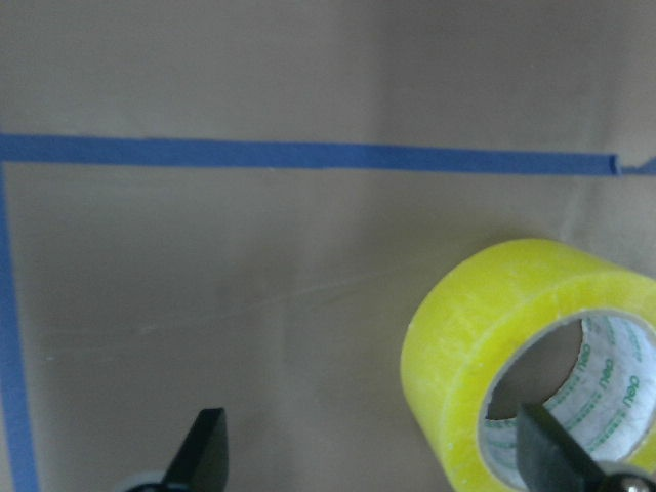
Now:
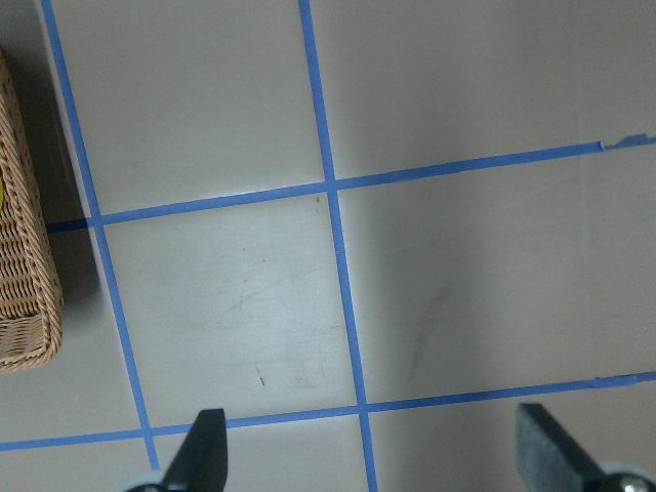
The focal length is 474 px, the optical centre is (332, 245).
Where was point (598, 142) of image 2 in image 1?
[609, 159]
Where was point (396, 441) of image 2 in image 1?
out of view
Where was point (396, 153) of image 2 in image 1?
[175, 91]
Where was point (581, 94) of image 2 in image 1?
[607, 44]
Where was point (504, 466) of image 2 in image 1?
out of view
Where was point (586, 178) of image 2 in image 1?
[576, 225]
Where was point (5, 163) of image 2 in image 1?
out of view
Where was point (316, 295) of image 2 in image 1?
out of view
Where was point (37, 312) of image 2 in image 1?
out of view
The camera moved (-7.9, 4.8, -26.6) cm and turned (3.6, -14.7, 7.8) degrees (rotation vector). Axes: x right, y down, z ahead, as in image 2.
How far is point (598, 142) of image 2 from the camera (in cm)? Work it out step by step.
Match in image 1: (609, 159)
Lens distortion: small
Without the rotation = (609, 159) rotated by (-3.6, 14.7, -7.8) degrees = (783, 121)
Disparity in x = 783 - 598 = 185 px
Pixels from centre = 783 - 332 = 451 px
Depth = (focal length × move right - pixels from centre × move ahead) / disparity = (474 × (-7.9) - 451 × (-26.6)) / 185 = (-3744.6 - (-11996.6)) / 185 = 8252 / 185 = 44.6 cm
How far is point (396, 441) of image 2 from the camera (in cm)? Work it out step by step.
Match in image 1: out of view, so can't triangulate
Estimated depth ≈ 51.3 cm
